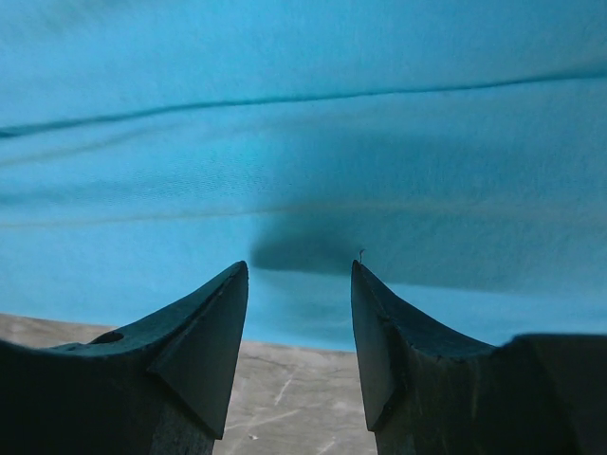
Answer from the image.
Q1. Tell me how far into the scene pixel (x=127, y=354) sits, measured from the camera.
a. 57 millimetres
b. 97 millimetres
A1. a

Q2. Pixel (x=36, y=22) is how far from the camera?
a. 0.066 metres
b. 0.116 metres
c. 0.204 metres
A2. b

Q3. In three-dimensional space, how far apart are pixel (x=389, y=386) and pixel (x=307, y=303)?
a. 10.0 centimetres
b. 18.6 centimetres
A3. a

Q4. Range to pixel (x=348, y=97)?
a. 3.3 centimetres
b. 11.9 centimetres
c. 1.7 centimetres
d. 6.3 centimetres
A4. b

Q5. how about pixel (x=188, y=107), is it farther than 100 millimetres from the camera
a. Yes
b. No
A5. a

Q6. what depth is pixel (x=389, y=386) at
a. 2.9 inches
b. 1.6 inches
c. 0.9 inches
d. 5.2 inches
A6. a

